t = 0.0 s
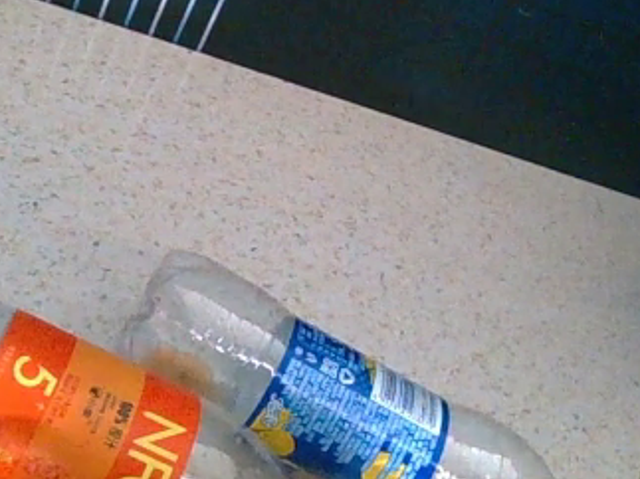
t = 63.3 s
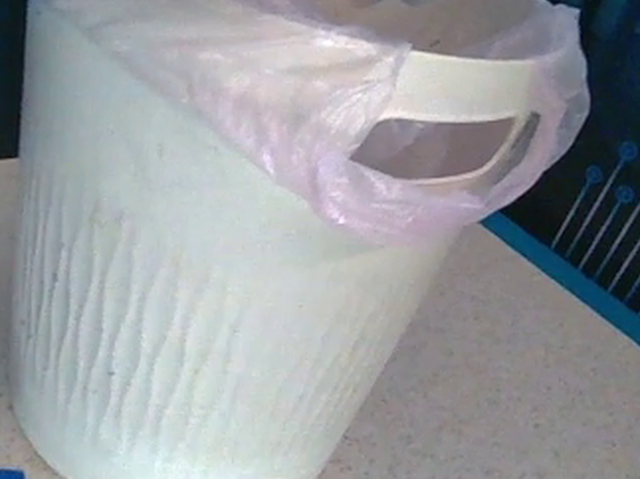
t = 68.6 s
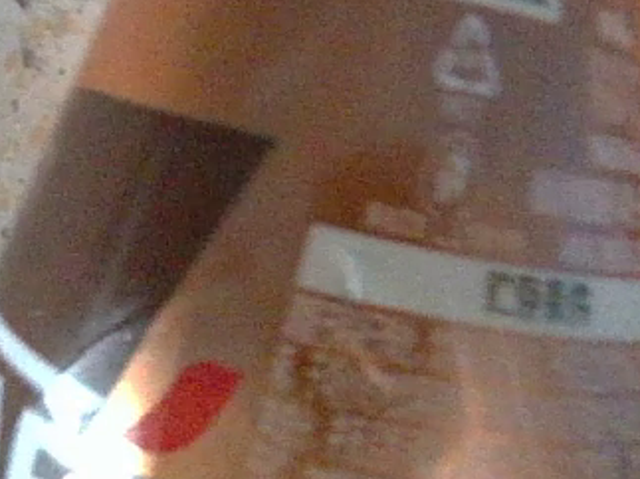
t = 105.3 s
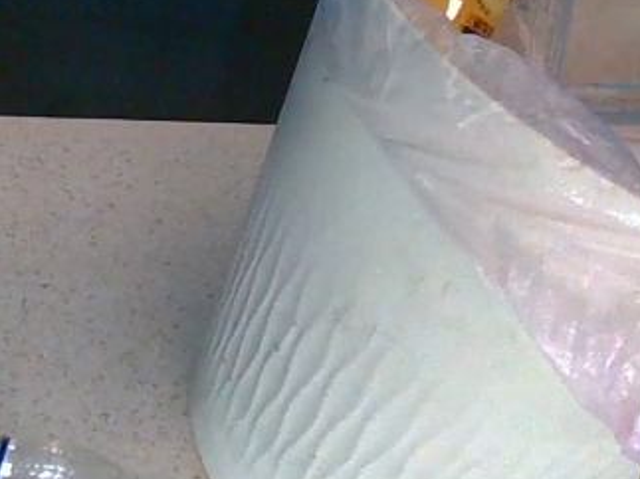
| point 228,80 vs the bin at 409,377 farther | point 228,80 |
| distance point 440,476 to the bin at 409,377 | 5 cm |
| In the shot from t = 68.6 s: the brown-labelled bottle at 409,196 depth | 6 cm |
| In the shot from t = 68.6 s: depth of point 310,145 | 6 cm |
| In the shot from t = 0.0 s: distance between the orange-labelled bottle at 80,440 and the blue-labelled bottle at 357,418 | 12 cm |
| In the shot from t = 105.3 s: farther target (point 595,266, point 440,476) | point 440,476 |
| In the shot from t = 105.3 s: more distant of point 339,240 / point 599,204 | point 339,240 |
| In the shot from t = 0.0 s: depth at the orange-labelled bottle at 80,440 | 25 cm |
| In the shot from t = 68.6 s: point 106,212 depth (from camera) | 6 cm |
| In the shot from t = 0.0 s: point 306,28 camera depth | 55 cm |
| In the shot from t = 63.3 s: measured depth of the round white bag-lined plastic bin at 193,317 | 33 cm |
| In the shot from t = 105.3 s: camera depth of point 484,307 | 25 cm |
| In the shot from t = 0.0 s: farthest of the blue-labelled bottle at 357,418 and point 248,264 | point 248,264 |
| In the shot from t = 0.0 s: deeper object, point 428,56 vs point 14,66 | point 428,56 |
